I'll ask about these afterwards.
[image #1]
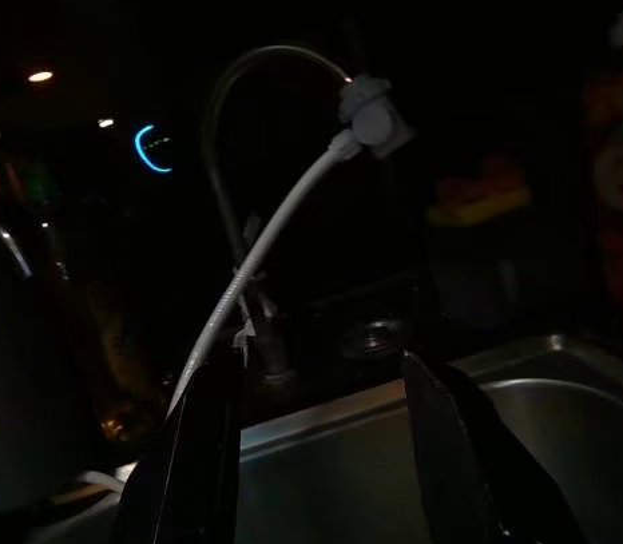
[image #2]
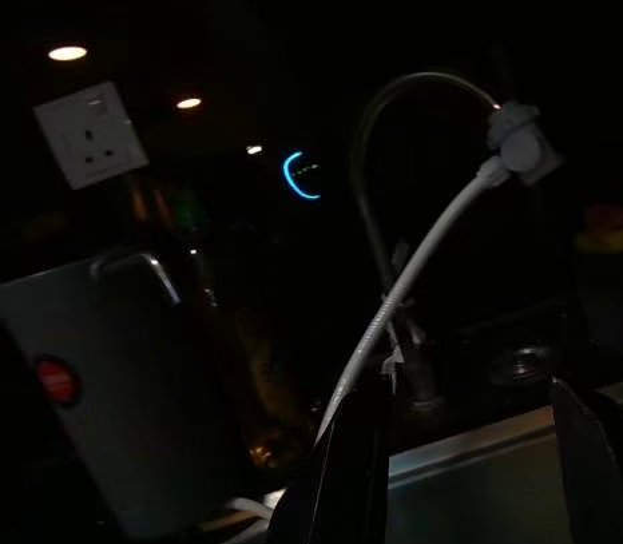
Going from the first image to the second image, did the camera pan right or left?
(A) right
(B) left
(B)
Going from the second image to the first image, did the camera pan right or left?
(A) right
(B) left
(A)
